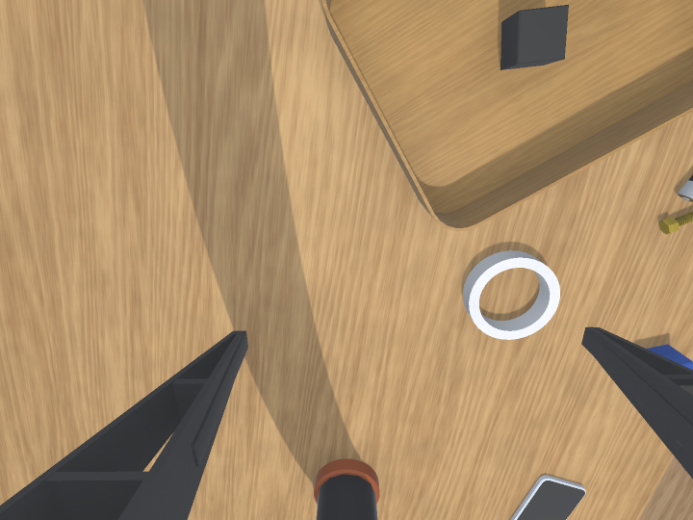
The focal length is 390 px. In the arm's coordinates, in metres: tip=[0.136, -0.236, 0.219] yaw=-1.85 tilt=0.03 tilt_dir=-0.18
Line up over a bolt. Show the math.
Bolt: pixel (675, 223)
Going straight down, the gripper lands at: (367, 181)
Gap right in the image ≈ 0.317 m
Gap up in the image ≈ -0.046 m
Image right, in the arm's axes = (cos(yaw), sin(yaw)) = (cos(-1.85), sin(-1.85)) = (-0.276, -0.961)
Image up, in the arm's axes = (-sin(yaw), cos(yaw)) = (0.961, -0.276)
Move = gap right × image right + gap up × image up = 0.317 × (-0.276, -0.961) + (-0.046) × (0.961, -0.276) = (-0.132, -0.292) m
Target = tip + move = (0.136, -0.236) + (-0.132, -0.292) = (0.004, -0.528) m
Length of the move = √((-0.132)² + (-0.292)²) = 0.320 m
Lined up already (within 0.02 m)? 0.320 ≥ 0.02, so no
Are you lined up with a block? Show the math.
Block: pixel (534, 38)
Going straight down, the gripper lands at: (367, 181)
Gap right in the image ≈ 0.137 m
Gap up in the image ≈ 0.121 m
Image right, in the arm's axes = (cos(yaw), sin(yaw)) = (cos(-1.85), sin(-1.85)) = (-0.276, -0.961)
Image up, in the arm's axes = (-sin(yaw), cos(yaw)) = (0.961, -0.276)
Move = gap right × image right + gap up × image up = 0.137 × (-0.276, -0.961) + 0.121 × (0.961, -0.276) = (0.078, -0.165) m
Target = tip + move = (0.136, -0.236) + (0.078, -0.165) = (0.214, -0.401) m
Length of the move = √(0.078² + (-0.165)²) = 0.183 m
Lined up (within 0.02 m)? 0.183 ≥ 0.02, so no
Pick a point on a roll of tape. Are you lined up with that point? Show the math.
Roll of tape: pixel (527, 319)
Going straight down, the gripper lands at: (367, 181)
Gap right in the image ≈ 0.182 m
Gap up in the image ≈ -0.157 m
Image right, in the arm's axes = (cos(yaw), sin(yaw)) = (cos(-1.85), sin(-1.85)) = (-0.276, -0.961)
Image up, in the arm's axes = (-sin(yaw), cos(yaw)) = (0.961, -0.276)
Move = gap right × image right + gap up × image up = 0.182 × (-0.276, -0.961) + (-0.157) × (0.961, -0.276) = (-0.201, -0.132) m
Target = tip + move = (0.136, -0.236) + (-0.201, -0.132) = (-0.065, -0.368) m
Length of the move = √((-0.201)² + (-0.132)²) = 0.240 m
Lined up (within 0.02 m)? 0.240 ≥ 0.02, so no
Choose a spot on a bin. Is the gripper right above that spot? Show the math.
Bin: pixel (514, 115)
Going straight down, the gripper lands at: (367, 181)
Gap right in the image ≈ 0.143 m
Gap up in the image ≈ 0.062 m
Image right, in the arm's axes = (cos(yaw), sin(yaw)) = (cos(-1.85), sin(-1.85)) = (-0.276, -0.961)
Image up, in the arm's axes = (-sin(yaw), cos(yaw)) = (0.961, -0.276)
Move = gap right × image right + gap up × image up = 0.143 × (-0.276, -0.961) + 0.062 × (0.961, -0.276) = (0.020, -0.155) m
Target = tip + move = (0.136, -0.236) + (0.020, -0.155) = (0.156, -0.391) m
Length of the move = √(0.020² + (-0.155)²) = 0.156 m
Lined up (within 0.02 m)? 0.156 ≥ 0.02, so no
